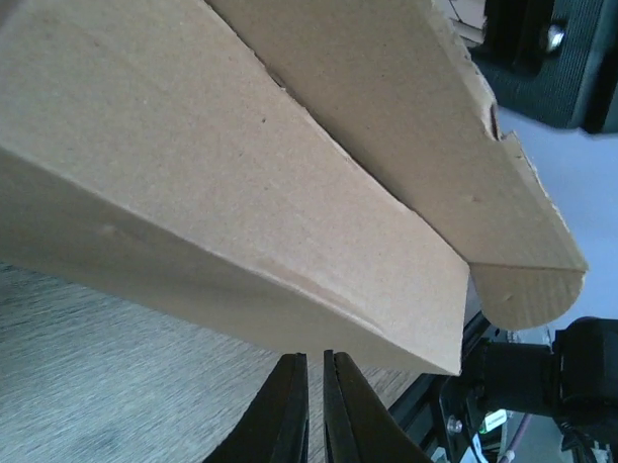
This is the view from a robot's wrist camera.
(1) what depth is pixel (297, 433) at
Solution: Roughly 7.0 centimeters from the viewpoint.
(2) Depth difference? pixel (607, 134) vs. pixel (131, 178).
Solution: It's 3.6 centimeters deeper.
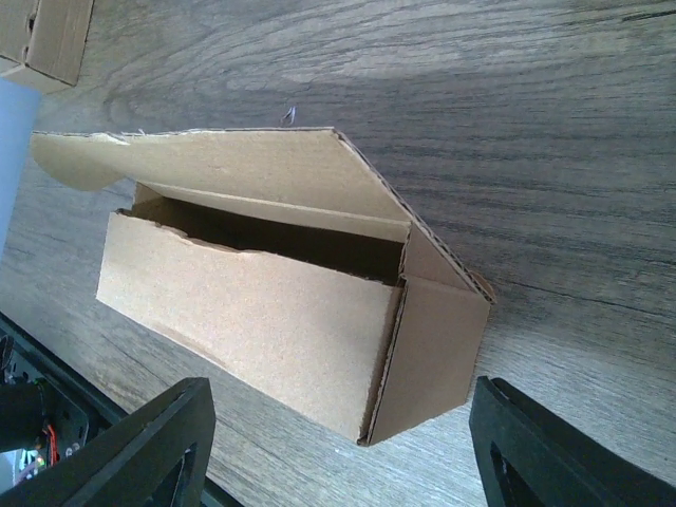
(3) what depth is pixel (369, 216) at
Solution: Roughly 13.2 centimeters from the viewpoint.
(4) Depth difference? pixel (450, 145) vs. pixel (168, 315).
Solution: It's 3.5 centimeters deeper.
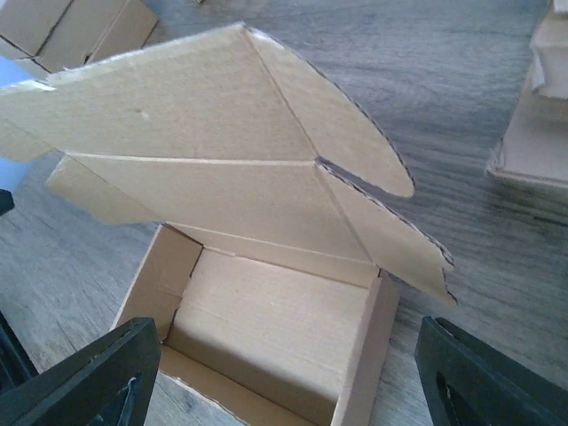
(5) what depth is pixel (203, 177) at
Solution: Roughly 15.7 centimeters from the viewpoint.
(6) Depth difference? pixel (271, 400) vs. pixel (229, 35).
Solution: It's 15.2 centimeters deeper.
